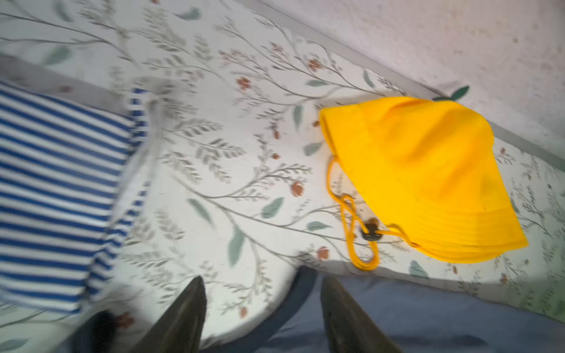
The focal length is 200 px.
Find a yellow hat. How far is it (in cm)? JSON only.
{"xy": [410, 147], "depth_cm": 22.3}
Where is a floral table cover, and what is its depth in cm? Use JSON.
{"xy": [240, 217], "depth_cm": 20.5}
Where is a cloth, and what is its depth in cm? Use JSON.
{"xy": [428, 319], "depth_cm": 23.2}
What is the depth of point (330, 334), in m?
0.084
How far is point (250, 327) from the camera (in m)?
0.197
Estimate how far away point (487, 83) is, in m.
0.270
